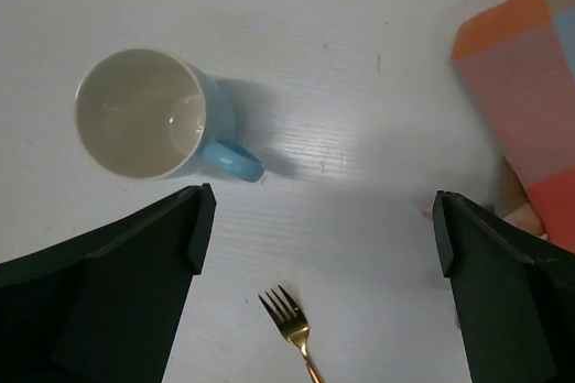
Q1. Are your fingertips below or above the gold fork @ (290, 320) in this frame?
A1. above

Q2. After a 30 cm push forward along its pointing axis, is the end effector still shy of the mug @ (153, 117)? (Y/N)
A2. N

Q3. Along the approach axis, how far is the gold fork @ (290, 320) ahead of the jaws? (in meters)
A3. about 0.031 m

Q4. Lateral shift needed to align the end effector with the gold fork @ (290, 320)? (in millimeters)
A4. left: 32 mm

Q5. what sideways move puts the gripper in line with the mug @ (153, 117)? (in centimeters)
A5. left: 13.4 cm

